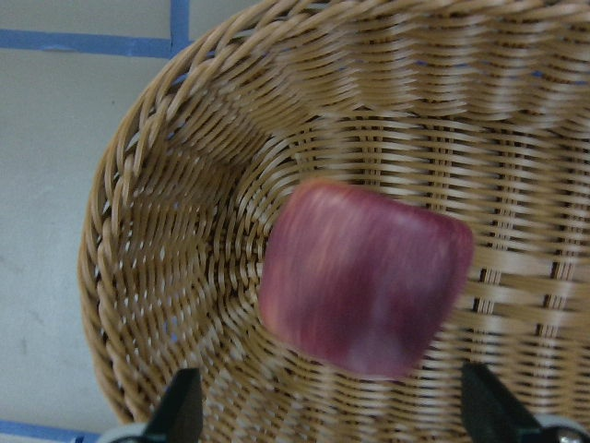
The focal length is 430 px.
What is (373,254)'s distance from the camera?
0.17 metres

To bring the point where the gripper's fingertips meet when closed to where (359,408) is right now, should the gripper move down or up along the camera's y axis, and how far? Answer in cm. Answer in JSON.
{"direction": "down", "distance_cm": 4.6}

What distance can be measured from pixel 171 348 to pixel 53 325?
0.10 metres

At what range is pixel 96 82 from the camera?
0.23 meters

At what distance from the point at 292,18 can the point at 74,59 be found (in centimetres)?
14.2

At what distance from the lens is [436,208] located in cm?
21.1

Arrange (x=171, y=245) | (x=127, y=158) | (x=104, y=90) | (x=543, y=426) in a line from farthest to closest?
(x=104, y=90), (x=171, y=245), (x=127, y=158), (x=543, y=426)

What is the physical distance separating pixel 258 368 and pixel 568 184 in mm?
184

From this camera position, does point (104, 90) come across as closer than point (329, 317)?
No

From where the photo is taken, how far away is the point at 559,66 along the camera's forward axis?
6.68 inches

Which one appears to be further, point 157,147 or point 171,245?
point 171,245

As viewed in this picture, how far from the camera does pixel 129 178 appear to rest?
0.548 ft

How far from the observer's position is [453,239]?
17.7 centimetres

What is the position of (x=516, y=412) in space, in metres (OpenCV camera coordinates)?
(0.058, 0.050, 0.113)

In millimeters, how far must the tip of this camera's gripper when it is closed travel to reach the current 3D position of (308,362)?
78

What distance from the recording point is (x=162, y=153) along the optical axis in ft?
0.57

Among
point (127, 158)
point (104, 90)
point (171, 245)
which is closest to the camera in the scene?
point (127, 158)

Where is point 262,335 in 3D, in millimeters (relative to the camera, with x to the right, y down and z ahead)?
(-19, 63, 236)

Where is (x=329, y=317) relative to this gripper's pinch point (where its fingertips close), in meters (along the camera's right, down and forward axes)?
(0.002, -0.018, 0.016)

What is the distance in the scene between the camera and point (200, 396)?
0.474 feet

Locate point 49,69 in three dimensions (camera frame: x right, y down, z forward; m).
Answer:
(-0.135, -0.083, 0.233)

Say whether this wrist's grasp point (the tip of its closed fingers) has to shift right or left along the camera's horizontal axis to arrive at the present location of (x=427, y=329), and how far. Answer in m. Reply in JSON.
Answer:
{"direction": "right", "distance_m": 0.043}

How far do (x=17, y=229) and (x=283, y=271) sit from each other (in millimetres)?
174

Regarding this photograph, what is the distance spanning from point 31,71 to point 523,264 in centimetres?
27.8

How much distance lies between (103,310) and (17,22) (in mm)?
169

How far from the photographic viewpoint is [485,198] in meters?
0.21

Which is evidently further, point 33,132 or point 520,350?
point 33,132
